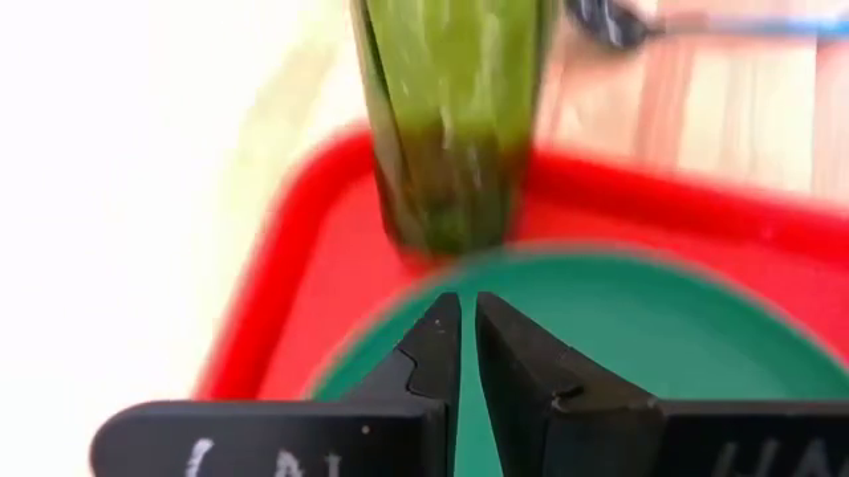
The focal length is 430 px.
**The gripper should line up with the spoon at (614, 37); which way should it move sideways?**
Right.

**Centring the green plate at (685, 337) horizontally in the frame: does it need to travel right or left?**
Left.

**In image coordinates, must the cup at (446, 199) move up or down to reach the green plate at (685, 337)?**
Down.

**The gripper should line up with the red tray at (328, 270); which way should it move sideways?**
Left.

